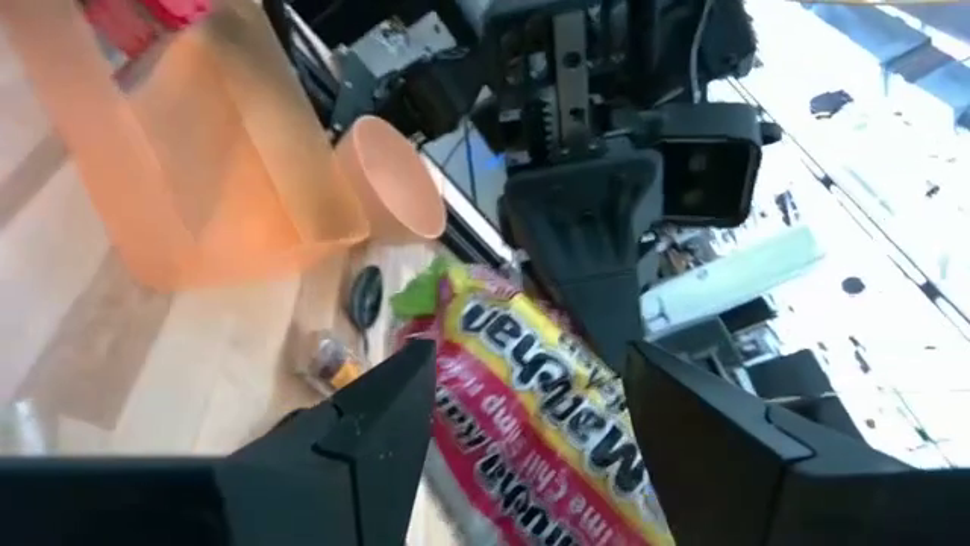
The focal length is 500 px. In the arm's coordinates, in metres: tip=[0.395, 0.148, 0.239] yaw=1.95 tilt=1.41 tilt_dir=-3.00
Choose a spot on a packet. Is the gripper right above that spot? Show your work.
Packet: pixel (529, 402)
Where the gripper would land: below the image
Error right in the image ≈ 0.029 m
Error up in the image ≈ 0.015 m
Image right, in the arm's axes = (cos(yaw), sin(yaw)) = (cos(1.95), sin(1.95)) = (-0.370, 0.929)
Image up, in the arm's axes = (-sin(yaw), cos(yaw)) = (-0.929, -0.370)
Move = error right × image right + error up × image up = 0.029 × (-0.370, 0.929) + 0.015 × (-0.929, -0.370) = (-0.025, 0.021) m
Target = tip + move = (0.395, 0.148) + (-0.025, 0.021) = (0.370, 0.169) m
Distance to move = √((-0.025)² + 0.021²) = 0.033 m
Lined up (within 0.02 m)? 0.033 ≥ 0.02, so no
